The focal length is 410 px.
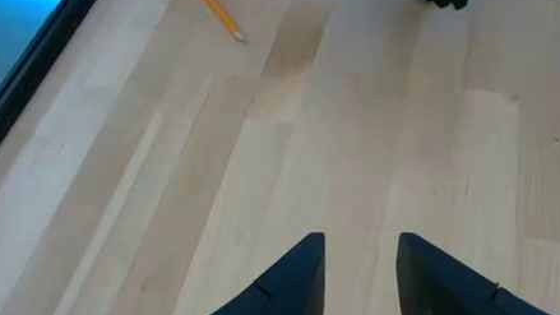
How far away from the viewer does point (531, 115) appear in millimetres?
323

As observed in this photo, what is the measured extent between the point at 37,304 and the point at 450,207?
0.331 m

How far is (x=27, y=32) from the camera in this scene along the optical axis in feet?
2.117

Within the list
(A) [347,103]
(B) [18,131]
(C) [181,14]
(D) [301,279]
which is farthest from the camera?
(C) [181,14]

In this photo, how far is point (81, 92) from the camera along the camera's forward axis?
0.455 meters

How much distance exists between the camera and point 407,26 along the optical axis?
15.91 inches

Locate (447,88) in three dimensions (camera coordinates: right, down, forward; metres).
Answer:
(0.148, -0.061, 0.356)

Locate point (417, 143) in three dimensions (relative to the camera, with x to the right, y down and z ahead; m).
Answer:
(0.115, -0.012, 0.335)

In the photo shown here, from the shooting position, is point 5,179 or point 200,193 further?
point 5,179

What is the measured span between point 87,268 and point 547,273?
13.72 inches

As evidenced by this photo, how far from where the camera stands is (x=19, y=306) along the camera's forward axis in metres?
0.341

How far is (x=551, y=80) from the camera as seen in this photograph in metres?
0.335

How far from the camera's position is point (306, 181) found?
1.116ft

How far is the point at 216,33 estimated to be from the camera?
458mm

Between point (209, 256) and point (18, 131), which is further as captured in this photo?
point (18, 131)

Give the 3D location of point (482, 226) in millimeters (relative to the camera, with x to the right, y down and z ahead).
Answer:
(149, 50, 287)

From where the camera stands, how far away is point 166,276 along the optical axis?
0.325 meters

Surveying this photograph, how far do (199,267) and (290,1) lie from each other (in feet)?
0.976

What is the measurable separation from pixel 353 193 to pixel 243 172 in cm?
9.7

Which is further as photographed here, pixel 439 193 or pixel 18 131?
pixel 18 131

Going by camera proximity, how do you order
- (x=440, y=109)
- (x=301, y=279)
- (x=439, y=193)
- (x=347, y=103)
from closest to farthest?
(x=301, y=279)
(x=439, y=193)
(x=440, y=109)
(x=347, y=103)

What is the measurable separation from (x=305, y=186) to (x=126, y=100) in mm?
213

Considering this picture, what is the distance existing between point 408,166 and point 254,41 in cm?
21.4
